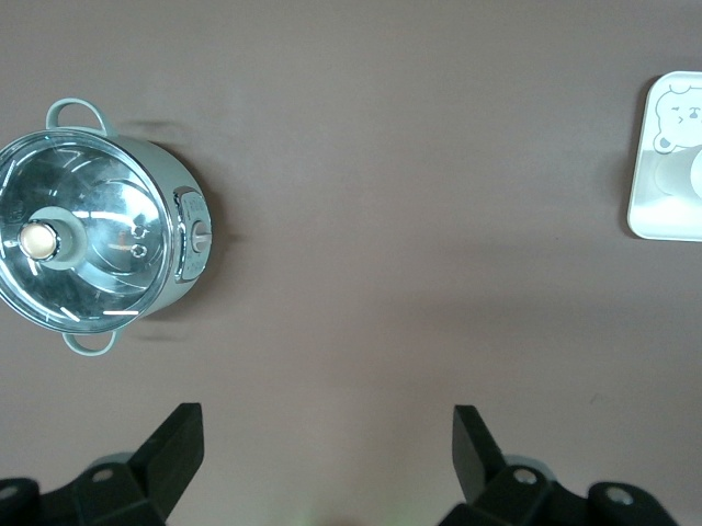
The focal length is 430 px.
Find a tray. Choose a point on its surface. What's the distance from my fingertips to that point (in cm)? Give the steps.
Where the fingertips would meet: at (327, 428), depth ≈ 16.4 cm
Tray: at (664, 215), depth ≈ 58.6 cm
Ahead = object depth − fingertip depth = 58.6 − 16.4 = 42.2 cm
Right of the fingertips ≈ 44.1 cm
Down from the fingertips ≈ -13.5 cm
Total distance = √(ahead² + right² + down²) = √(42.2² + 44.1² + (-13.5)²) = 62.5 cm
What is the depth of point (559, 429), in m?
0.657
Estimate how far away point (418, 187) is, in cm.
60.1
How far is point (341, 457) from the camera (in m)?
0.680
